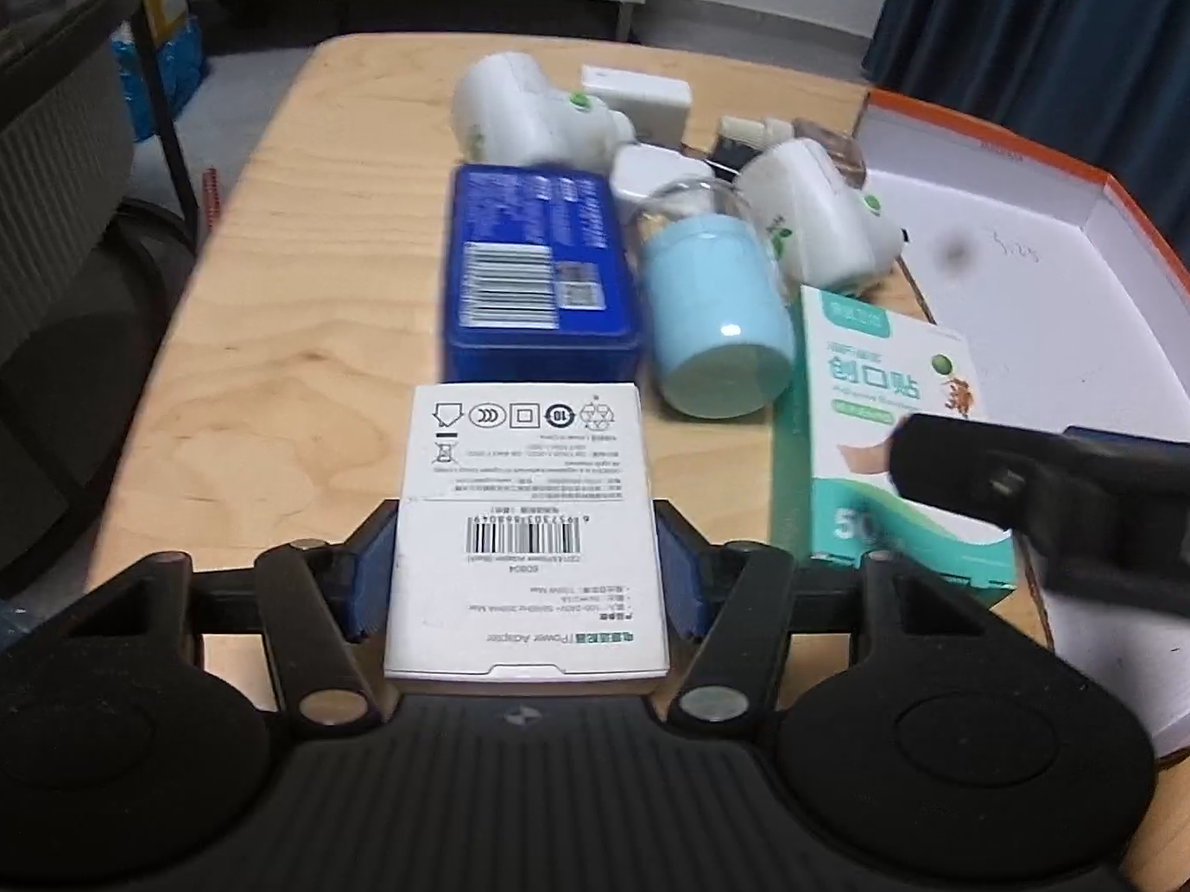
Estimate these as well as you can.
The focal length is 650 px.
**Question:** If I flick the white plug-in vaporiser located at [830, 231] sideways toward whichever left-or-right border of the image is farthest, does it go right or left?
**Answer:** Left.

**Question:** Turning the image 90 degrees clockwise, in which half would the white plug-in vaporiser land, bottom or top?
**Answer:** Bottom.

